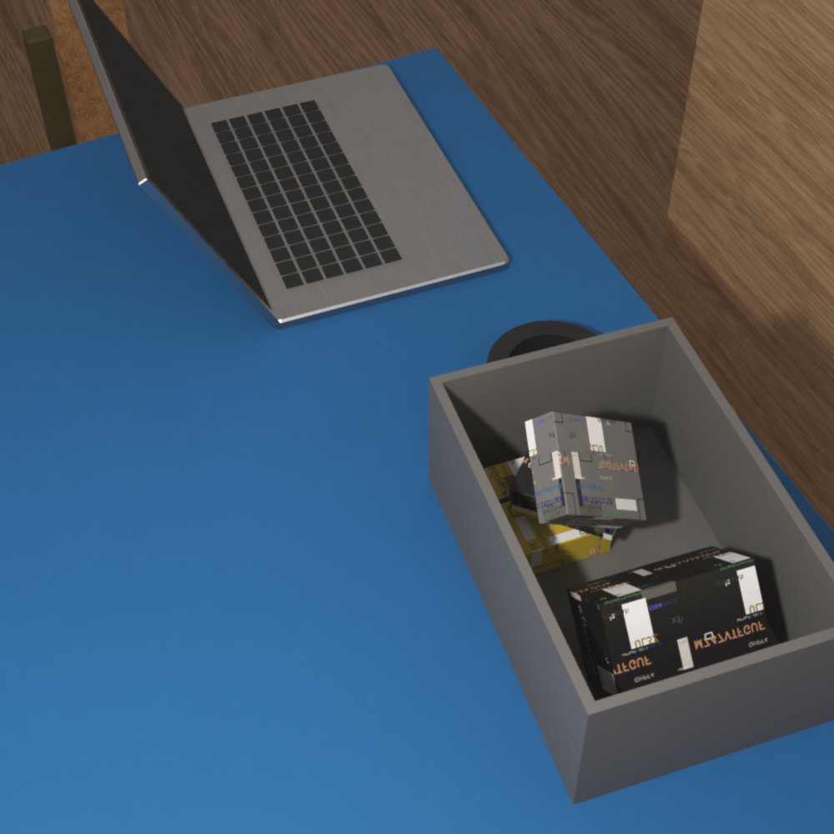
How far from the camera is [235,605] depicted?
1.06 m

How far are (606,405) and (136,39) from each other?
7.289ft

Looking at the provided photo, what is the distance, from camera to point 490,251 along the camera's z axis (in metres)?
1.31

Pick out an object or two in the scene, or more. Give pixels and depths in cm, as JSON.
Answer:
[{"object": "laptop", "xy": [298, 184], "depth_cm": 137.3}]

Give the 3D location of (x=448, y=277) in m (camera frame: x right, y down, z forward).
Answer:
(0.029, -0.128, 1.285)

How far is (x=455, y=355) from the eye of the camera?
1234 millimetres

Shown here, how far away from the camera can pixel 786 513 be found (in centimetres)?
96.9

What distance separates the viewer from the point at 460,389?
3.482 feet

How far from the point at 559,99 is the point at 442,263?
5.612 feet

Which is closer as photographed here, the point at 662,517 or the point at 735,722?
the point at 735,722

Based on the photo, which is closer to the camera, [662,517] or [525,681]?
[525,681]

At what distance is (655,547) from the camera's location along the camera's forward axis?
109.1 centimetres

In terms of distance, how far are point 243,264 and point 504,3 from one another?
2.08 metres

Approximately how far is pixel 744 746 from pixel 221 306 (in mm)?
602

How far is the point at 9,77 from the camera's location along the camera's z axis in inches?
116.86

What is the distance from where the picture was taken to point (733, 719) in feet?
3.08

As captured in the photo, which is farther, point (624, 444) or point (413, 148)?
point (413, 148)

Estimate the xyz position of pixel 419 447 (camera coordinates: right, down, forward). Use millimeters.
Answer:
(2, 25, 1164)
